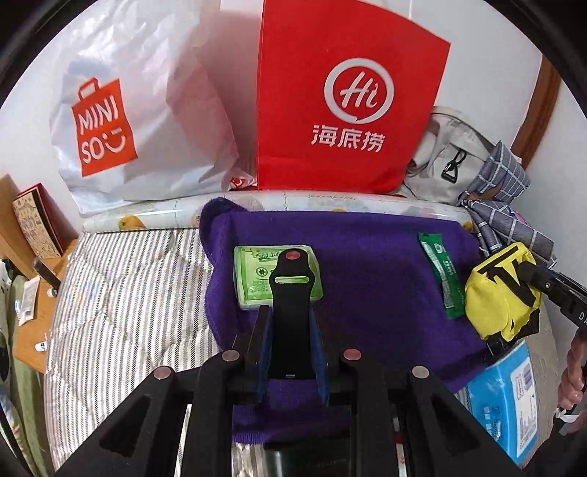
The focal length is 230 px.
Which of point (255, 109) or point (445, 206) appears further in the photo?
point (445, 206)

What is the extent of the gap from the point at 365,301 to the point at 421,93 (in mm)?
266

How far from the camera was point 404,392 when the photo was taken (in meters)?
0.061

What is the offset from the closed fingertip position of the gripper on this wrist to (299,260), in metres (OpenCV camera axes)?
(0.006, -0.031, 0.003)

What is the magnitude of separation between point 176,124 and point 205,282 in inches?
6.27

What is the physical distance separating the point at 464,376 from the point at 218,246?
0.274 metres

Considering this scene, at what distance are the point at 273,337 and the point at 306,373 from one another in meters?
0.026

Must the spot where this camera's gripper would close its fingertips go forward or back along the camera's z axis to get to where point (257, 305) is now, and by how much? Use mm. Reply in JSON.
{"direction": "forward", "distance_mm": 54}

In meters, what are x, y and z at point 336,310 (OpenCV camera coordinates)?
(0.044, 0.054, 0.209)

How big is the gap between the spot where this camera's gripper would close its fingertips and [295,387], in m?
0.082

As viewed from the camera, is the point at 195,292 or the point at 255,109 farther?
the point at 255,109

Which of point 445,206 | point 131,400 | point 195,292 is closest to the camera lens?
point 131,400

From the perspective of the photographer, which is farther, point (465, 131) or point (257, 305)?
point (465, 131)

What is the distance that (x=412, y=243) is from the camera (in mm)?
264

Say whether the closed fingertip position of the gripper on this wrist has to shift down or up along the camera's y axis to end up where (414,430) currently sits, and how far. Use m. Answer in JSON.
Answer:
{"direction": "down", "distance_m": 0.019}

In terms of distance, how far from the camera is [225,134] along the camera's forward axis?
242 mm

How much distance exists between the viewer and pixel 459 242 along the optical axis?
26.0 centimetres

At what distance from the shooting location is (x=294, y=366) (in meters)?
0.108

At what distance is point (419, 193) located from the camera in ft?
1.126

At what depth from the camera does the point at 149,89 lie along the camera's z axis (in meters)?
0.124

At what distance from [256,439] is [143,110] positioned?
0.892 ft

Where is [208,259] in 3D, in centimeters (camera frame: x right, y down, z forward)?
(-8.9, 0.5, 23.4)

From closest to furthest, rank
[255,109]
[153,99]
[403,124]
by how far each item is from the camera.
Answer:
[153,99] < [403,124] < [255,109]

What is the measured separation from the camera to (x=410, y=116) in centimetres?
21.9

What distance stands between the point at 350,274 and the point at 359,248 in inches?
1.44

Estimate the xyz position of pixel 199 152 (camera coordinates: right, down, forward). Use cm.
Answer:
(-9.8, -11.1, 21.1)

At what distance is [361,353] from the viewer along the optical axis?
79mm
